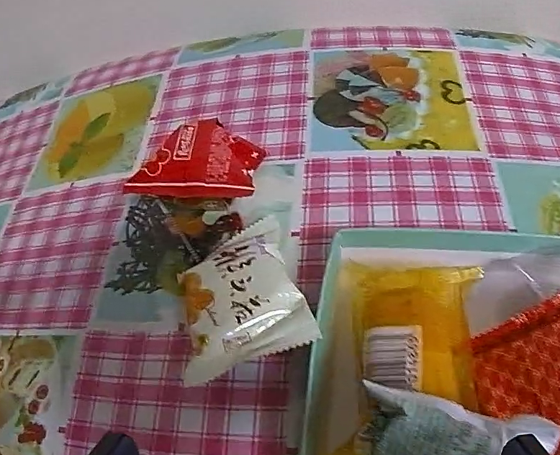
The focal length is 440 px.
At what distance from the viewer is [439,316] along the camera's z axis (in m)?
0.159

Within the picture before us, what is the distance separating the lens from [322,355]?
0.584ft

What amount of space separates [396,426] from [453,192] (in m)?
0.171

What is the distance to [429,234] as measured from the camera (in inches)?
8.10

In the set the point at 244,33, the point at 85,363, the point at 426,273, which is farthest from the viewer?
the point at 244,33

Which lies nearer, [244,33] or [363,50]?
[363,50]

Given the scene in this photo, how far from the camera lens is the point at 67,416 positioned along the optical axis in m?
0.209

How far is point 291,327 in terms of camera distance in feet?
0.612

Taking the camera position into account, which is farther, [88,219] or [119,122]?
[119,122]

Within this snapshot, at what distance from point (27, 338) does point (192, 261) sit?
0.401 feet

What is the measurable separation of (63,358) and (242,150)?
0.549ft

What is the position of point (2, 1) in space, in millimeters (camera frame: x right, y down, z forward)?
(-296, -256, 362)

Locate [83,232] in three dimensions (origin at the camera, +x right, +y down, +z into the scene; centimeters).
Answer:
(-13.8, -0.1, 29.2)

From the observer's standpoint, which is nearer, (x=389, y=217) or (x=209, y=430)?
(x=209, y=430)

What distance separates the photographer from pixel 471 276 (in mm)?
182

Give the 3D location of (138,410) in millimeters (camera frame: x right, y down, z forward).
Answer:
(-75, 91, 206)

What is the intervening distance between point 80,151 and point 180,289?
184 millimetres

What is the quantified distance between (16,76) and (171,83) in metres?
0.233

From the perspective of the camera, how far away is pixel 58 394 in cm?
21.9

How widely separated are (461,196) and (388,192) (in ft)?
0.148

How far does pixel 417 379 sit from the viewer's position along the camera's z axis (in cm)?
14.5

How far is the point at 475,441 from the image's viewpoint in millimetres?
115

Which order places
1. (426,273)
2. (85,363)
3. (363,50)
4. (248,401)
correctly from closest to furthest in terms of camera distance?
(426,273) < (248,401) < (85,363) < (363,50)
